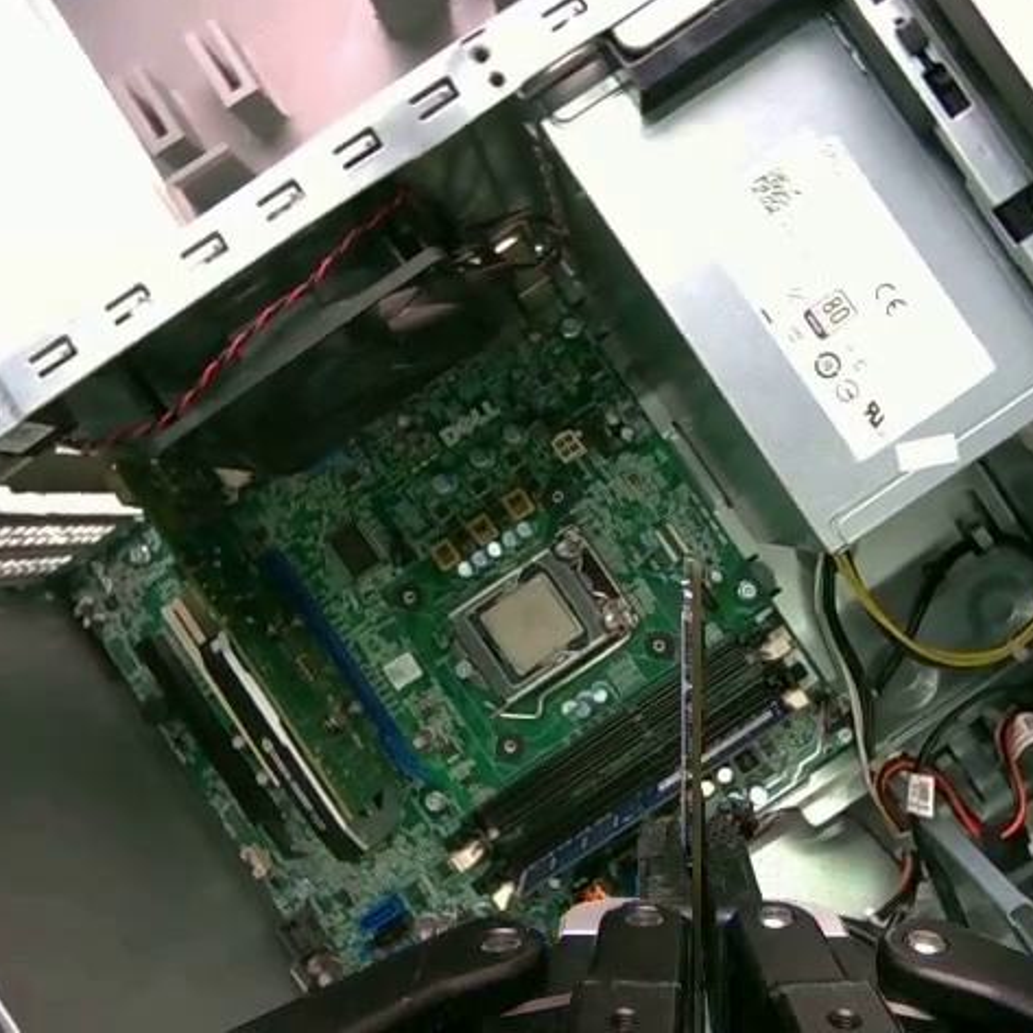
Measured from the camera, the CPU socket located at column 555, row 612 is 36 centimetres away.
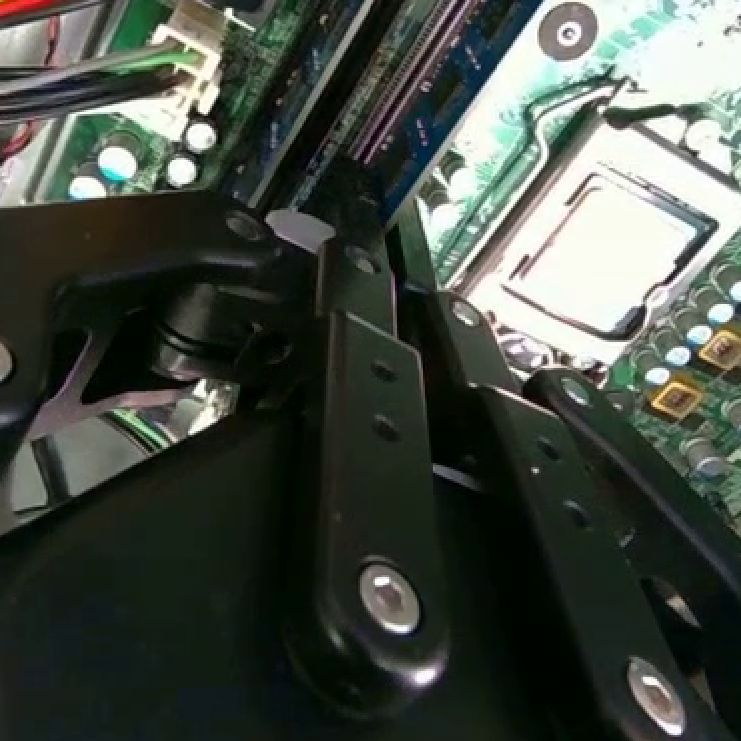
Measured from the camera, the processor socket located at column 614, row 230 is 18 centimetres away.
